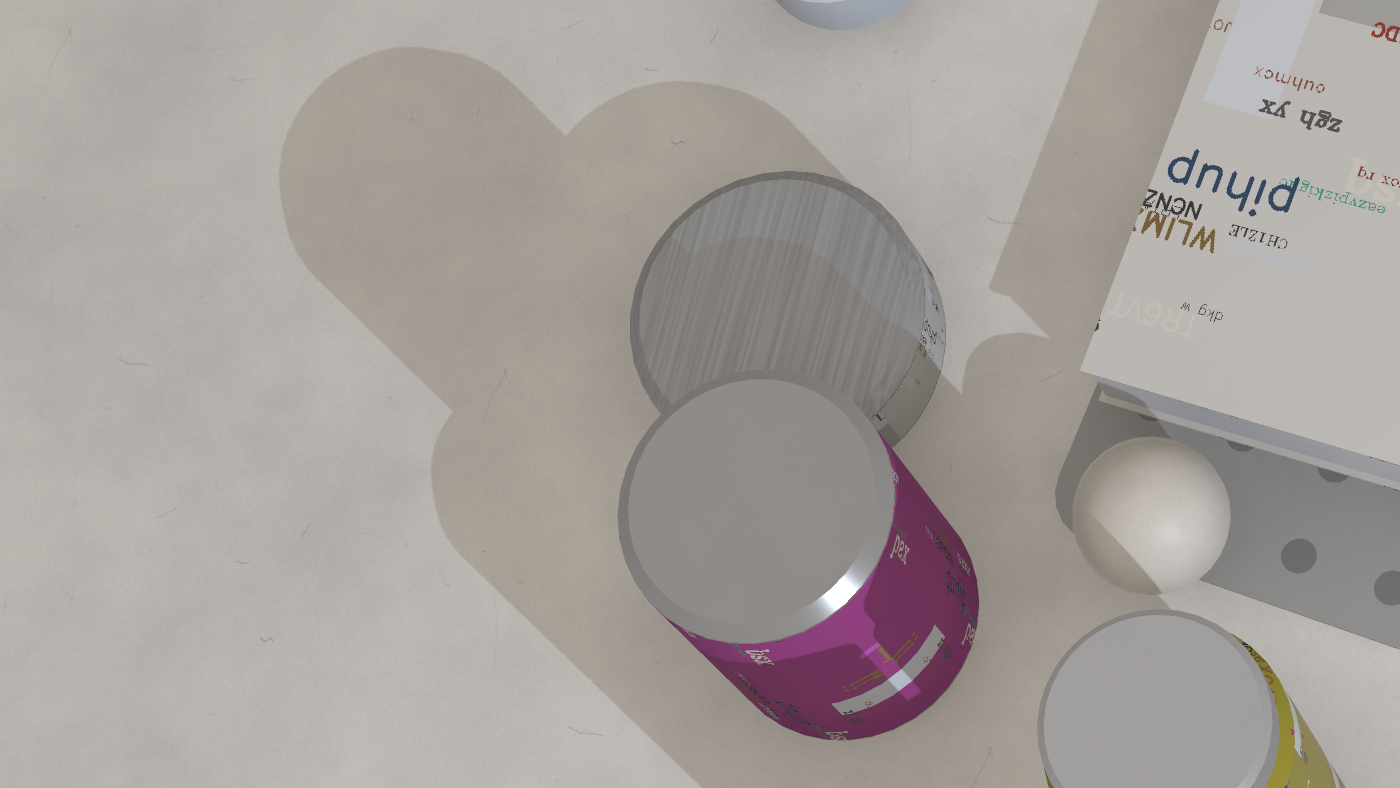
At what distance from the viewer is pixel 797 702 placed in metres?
1.30

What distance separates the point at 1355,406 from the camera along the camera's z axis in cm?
130.6

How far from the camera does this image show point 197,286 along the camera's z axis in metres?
1.44

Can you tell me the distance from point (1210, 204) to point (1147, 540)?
10.0cm

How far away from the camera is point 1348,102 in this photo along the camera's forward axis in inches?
52.52

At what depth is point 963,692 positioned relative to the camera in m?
1.34

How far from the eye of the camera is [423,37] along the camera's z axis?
1.45 m

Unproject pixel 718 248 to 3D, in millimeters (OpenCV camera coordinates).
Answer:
(5, -41, 1364)

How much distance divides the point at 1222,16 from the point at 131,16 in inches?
13.47

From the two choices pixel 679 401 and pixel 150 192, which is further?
pixel 150 192

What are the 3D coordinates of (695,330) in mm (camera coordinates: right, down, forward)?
(-1, -18, 1358)

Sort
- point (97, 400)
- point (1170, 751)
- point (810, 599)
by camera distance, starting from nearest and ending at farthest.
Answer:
1. point (1170, 751)
2. point (810, 599)
3. point (97, 400)

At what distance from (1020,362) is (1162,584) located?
0.298 ft

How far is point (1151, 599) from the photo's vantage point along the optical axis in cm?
133.5

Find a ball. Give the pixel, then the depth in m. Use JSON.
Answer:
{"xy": [1151, 515], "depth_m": 1.297}

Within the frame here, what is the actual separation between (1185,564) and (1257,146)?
12.1 cm

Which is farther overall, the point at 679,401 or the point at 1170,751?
the point at 679,401

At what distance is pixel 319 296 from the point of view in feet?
4.70
